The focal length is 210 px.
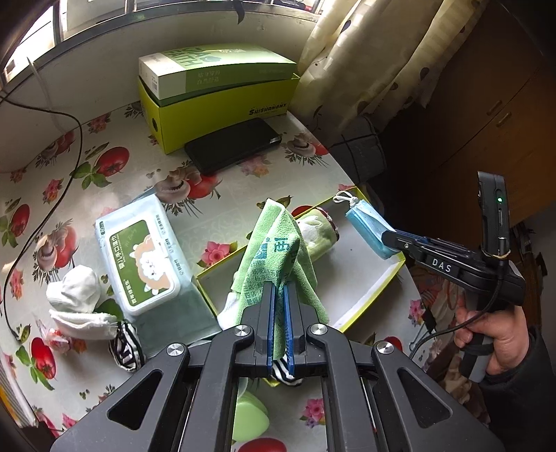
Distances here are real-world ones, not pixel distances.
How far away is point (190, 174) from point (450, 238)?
107.4cm

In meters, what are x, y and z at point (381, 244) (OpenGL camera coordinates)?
(0.132, -0.014, -0.245)

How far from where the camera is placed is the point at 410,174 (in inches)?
32.15

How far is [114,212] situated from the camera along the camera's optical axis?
19.4 centimetres

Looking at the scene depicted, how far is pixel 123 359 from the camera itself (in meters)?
0.164

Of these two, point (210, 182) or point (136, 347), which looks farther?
point (210, 182)

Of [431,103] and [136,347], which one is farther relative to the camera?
[431,103]

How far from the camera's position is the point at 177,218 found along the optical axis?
0.272 meters

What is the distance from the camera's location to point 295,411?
0.211 metres

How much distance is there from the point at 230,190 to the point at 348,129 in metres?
0.556

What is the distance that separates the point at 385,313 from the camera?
30.1cm

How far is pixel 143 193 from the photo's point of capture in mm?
270

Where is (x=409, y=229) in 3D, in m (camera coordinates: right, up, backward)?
(0.684, 0.017, -0.942)

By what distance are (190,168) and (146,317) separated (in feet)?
0.757

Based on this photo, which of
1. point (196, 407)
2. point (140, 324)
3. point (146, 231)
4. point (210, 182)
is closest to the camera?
point (196, 407)

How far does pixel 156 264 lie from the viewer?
0.181 metres

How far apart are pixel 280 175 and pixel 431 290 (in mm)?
862

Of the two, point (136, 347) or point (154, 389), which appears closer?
point (154, 389)

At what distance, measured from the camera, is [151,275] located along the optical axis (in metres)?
0.175

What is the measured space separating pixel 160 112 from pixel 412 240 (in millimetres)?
353

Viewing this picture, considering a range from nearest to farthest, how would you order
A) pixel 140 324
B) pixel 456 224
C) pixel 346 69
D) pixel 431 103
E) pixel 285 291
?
pixel 285 291, pixel 140 324, pixel 346 69, pixel 431 103, pixel 456 224

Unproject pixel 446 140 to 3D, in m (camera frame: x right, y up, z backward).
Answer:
(0.698, 0.380, -0.609)

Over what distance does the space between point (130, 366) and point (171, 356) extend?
7.80 inches
